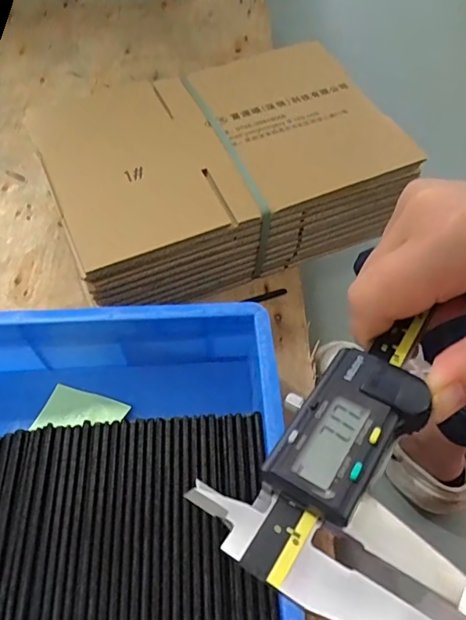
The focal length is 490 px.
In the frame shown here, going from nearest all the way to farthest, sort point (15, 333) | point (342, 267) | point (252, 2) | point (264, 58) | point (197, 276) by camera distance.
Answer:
1. point (15, 333)
2. point (197, 276)
3. point (264, 58)
4. point (342, 267)
5. point (252, 2)

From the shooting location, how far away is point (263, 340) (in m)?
0.48

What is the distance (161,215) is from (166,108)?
0.14m

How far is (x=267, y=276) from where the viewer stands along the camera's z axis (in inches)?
25.63

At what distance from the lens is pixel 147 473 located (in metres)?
0.43

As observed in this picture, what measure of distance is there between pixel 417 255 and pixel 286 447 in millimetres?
79

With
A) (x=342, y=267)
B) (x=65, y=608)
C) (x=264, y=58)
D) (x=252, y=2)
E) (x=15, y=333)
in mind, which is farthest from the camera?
(x=252, y=2)

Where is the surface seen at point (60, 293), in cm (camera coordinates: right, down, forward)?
(-22.6, -2.1, 64.0)

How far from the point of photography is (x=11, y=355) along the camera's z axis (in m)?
0.54

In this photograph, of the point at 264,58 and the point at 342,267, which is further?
the point at 342,267

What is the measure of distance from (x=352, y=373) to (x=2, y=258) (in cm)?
62.8

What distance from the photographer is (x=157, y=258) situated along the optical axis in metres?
0.53

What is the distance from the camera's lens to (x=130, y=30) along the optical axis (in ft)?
3.17

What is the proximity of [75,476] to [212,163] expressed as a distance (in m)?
0.37

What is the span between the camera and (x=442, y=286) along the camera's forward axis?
168 mm

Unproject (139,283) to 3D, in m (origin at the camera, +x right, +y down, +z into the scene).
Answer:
(-0.105, -0.029, 0.549)

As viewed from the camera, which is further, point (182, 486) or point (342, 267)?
point (342, 267)

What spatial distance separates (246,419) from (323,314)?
1.405 feet

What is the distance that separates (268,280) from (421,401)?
49.8 centimetres

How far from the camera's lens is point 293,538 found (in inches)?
5.32

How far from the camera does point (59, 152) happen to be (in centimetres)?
62.2

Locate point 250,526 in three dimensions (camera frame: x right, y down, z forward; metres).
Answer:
(0.005, 0.061, 0.137)

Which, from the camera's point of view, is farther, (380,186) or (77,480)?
(380,186)
